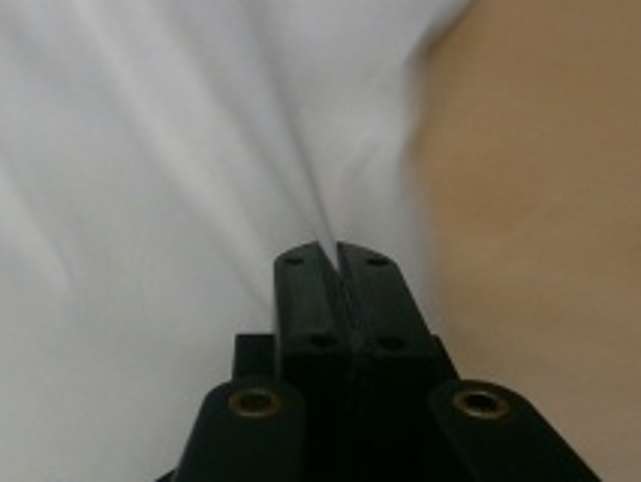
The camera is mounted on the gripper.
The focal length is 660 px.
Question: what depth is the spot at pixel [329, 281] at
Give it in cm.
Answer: 9.7 cm.

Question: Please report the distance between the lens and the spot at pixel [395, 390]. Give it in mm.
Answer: 79 mm.

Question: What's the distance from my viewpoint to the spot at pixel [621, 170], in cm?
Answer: 17.7 cm.

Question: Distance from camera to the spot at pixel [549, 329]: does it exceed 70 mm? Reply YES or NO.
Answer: YES.

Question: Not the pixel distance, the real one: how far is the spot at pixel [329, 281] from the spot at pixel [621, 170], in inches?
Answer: 4.4 in.

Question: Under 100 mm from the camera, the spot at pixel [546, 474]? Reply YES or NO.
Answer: YES.

